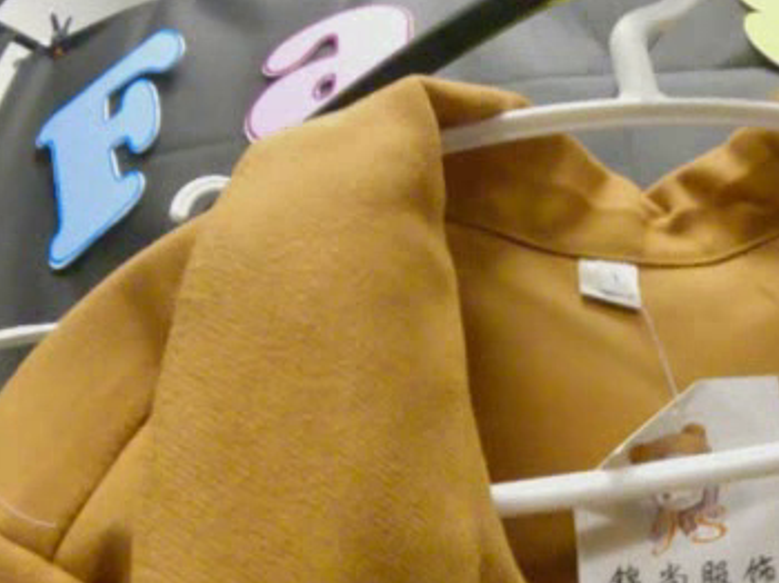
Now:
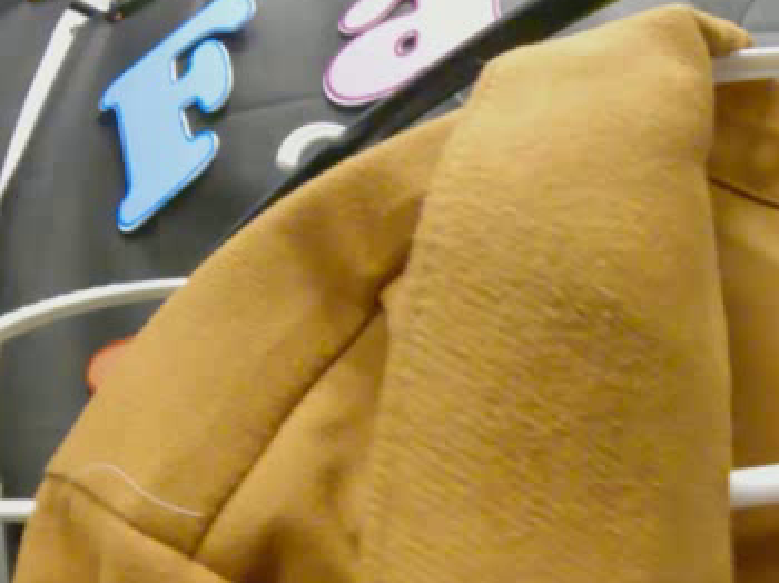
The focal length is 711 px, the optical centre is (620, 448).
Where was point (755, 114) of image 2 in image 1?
[541, 170]
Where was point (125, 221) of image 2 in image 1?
[56, 258]
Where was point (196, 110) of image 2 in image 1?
[126, 150]
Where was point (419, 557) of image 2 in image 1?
[180, 517]
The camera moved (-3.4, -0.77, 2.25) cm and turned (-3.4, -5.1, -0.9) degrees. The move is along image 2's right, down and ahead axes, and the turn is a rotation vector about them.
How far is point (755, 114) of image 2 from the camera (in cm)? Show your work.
Match in image 1: (541, 170)
Lens distortion: too large to triangulate
Estimated depth ≈ 13.1 cm
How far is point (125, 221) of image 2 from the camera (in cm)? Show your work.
Match in image 1: (56, 258)
Lens distortion: too large to triangulate
Estimated depth ≈ 58.7 cm
